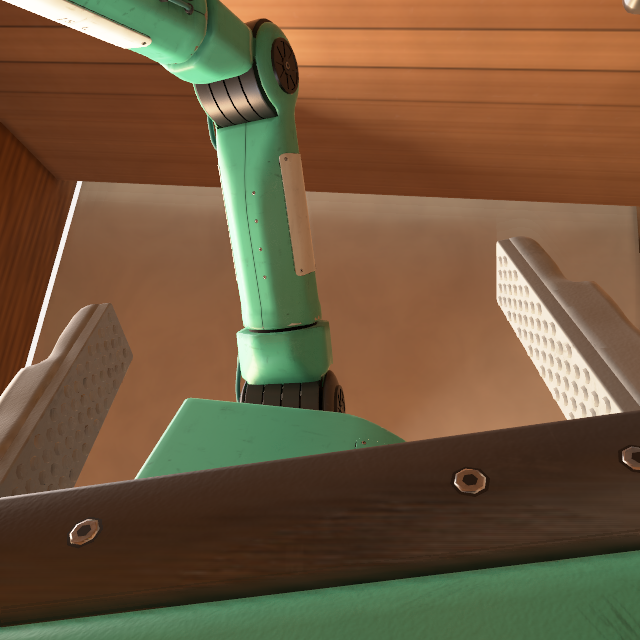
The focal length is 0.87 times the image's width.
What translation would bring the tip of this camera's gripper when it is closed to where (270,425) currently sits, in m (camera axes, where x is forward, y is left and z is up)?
(0.396, 0.045, -0.111)

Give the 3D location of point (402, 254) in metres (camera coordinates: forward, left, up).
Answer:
(2.734, -0.402, 0.319)

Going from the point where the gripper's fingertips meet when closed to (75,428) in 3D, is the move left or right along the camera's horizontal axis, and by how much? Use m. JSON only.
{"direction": "left", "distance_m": 0.054}

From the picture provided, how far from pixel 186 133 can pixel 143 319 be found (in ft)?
3.071

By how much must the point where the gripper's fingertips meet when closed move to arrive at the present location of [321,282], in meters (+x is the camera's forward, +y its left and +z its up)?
(2.567, -0.012, 0.177)

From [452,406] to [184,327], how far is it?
1.316 metres

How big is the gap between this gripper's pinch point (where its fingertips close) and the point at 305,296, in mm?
487

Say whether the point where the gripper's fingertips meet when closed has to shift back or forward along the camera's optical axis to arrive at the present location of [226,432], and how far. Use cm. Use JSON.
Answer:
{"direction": "forward", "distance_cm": 38.6}

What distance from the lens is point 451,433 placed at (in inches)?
96.13

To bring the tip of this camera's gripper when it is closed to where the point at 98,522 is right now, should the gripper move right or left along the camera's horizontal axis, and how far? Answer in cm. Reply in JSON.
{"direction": "left", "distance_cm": 2.5}

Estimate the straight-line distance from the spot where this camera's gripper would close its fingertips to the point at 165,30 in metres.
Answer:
0.410

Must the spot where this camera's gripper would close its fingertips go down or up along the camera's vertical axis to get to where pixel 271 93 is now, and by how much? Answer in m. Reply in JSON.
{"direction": "up", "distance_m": 0.234}

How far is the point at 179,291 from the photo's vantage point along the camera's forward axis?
2795 millimetres

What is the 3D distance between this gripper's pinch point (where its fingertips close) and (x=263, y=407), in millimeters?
438

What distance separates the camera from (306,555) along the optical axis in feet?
0.214

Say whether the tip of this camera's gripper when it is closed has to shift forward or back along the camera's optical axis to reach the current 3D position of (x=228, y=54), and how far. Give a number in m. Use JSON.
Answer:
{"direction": "forward", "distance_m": 0.374}

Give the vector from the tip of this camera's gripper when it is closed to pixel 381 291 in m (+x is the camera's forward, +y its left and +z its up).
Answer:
(2.520, -0.299, 0.131)

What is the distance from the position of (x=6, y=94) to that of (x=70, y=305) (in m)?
1.018

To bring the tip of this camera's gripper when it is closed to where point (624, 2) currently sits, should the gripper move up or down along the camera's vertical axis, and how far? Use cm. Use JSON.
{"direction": "up", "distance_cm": 24.8}

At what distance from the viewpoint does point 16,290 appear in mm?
2605
